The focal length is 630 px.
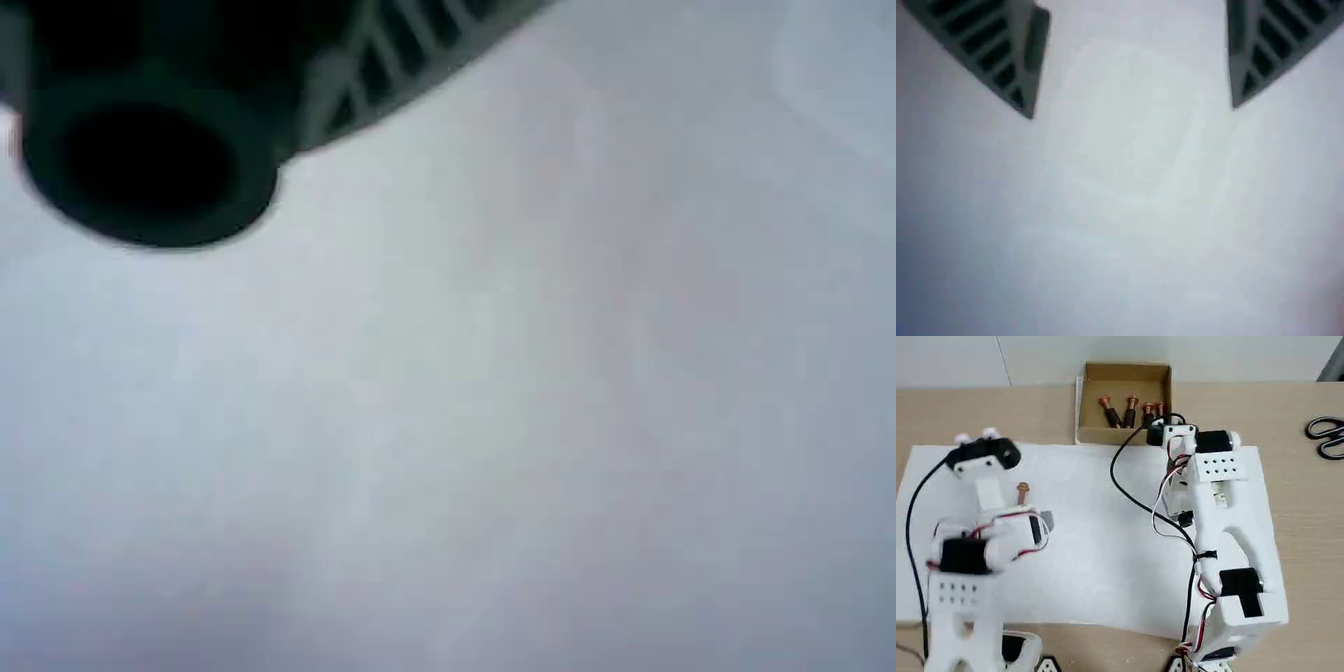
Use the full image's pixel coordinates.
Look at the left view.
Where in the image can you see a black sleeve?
(140, 161)

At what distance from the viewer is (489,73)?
0.168 m

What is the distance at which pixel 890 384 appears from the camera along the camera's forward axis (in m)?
0.203
